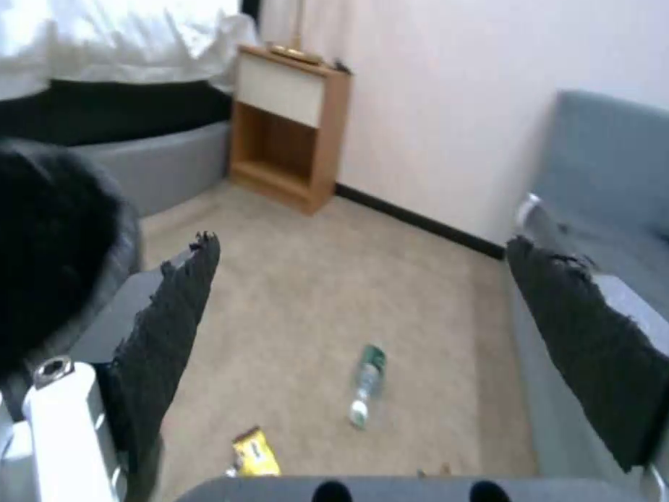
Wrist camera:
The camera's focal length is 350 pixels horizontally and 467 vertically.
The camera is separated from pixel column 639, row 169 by 3.9 ft.
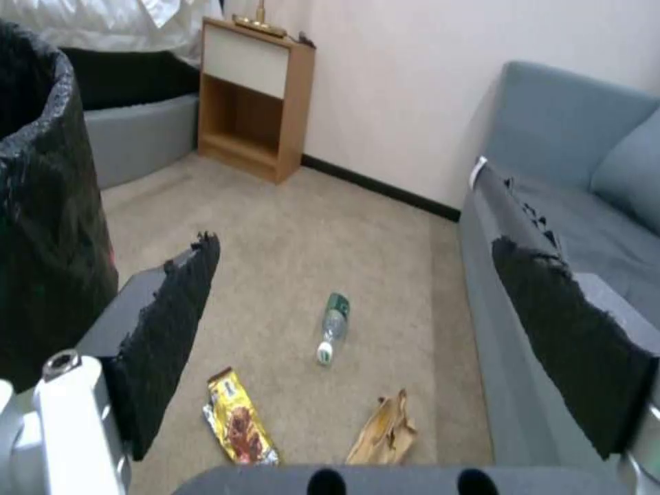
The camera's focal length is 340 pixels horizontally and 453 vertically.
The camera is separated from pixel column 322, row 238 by 3.9 ft.
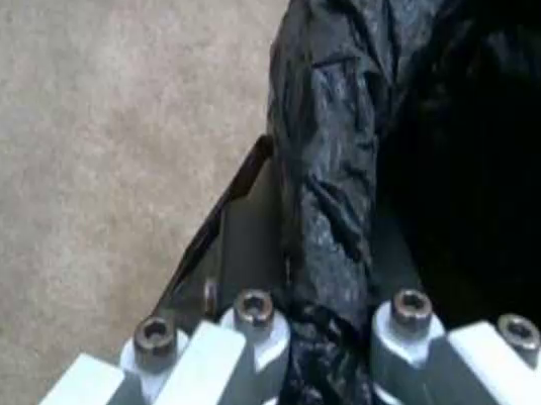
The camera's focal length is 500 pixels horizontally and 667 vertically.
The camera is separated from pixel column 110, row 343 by 1.5 ft.
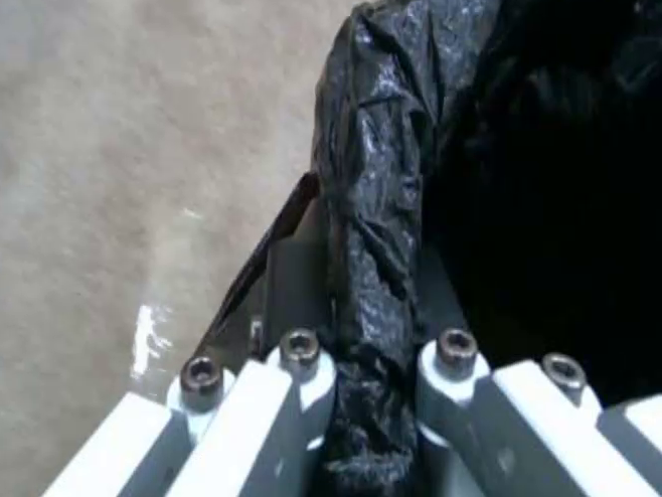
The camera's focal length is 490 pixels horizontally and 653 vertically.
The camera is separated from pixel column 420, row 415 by 0.3 ft.
